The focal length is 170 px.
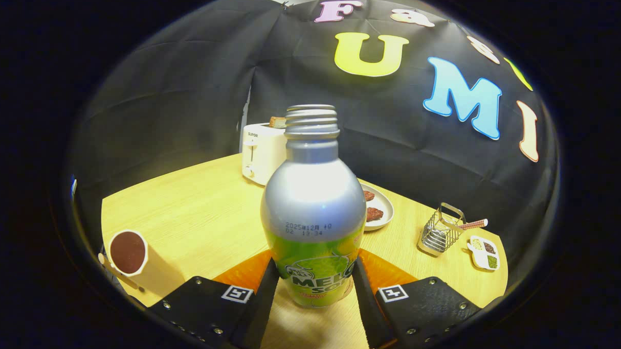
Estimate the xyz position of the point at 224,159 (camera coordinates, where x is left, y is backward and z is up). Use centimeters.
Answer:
(34.4, -60.6, 7.2)

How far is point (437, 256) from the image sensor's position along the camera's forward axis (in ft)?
0.775

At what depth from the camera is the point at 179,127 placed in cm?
63.2

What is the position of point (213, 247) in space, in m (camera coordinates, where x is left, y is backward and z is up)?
(0.167, -0.225, -0.139)

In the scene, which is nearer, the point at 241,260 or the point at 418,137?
the point at 241,260

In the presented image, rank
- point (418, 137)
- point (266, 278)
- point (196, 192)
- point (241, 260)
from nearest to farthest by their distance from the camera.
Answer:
1. point (266, 278)
2. point (241, 260)
3. point (196, 192)
4. point (418, 137)

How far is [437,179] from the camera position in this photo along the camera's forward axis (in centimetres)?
46.7

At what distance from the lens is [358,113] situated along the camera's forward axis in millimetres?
586

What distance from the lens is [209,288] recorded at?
0.058 m

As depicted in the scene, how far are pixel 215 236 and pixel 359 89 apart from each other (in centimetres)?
69.1

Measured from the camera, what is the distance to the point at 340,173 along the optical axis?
8.5 centimetres

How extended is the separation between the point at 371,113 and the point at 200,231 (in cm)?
65.4

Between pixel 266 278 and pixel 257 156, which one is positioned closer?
pixel 266 278

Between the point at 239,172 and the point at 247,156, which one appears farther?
the point at 239,172

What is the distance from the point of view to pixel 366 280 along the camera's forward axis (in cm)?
8.2

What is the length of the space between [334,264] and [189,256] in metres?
0.262

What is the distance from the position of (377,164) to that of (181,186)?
2.224 ft

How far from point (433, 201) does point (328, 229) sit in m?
0.611

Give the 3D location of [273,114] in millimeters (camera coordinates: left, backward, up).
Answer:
(200, -836, 375)

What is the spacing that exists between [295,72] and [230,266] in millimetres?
888

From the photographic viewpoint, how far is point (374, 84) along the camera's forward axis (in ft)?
1.669

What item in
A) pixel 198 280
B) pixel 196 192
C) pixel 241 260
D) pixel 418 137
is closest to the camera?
pixel 198 280

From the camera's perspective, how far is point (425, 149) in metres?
0.473
